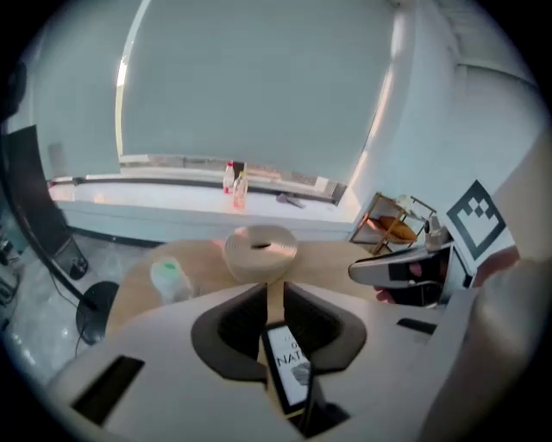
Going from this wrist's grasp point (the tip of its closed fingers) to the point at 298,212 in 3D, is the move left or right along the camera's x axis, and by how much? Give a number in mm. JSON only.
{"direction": "right", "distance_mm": 149}

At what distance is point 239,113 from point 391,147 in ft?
3.57

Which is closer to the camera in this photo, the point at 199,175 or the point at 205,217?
the point at 205,217

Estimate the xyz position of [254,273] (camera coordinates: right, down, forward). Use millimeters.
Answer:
(-58, 136, 307)

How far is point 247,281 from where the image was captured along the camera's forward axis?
33.2cm

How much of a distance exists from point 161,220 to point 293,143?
1.00 m

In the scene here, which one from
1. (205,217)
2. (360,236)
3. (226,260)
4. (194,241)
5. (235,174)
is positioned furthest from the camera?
(360,236)

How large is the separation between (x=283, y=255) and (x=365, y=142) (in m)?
1.17

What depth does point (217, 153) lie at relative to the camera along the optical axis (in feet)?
2.44

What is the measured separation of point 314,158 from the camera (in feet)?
2.95

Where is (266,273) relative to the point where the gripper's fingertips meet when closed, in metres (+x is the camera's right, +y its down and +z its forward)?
(-0.035, 0.087, 0.210)

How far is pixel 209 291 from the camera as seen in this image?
317 mm

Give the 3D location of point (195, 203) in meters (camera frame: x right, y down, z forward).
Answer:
(-0.522, -0.098, 0.749)

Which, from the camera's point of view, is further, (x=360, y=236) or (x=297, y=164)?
(x=360, y=236)

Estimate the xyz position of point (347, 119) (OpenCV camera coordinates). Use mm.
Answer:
(514, -732, 757)

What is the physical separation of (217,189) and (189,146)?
1.234 ft

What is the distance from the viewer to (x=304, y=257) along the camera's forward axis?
49.3 centimetres

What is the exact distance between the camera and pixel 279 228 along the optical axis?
0.44 metres

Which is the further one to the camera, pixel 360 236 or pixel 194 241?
pixel 360 236

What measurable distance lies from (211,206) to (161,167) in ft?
2.32

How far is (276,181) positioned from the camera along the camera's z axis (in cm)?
114.0

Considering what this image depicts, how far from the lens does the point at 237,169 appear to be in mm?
854

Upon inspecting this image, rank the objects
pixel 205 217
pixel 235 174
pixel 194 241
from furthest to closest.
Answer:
1. pixel 235 174
2. pixel 205 217
3. pixel 194 241

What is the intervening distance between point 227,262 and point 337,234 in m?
1.01

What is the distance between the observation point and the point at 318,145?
0.85 meters

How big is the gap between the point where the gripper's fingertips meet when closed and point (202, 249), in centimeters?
42.3

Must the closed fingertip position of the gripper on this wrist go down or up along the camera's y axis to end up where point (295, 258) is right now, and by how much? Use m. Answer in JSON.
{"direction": "down", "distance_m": 0.098}
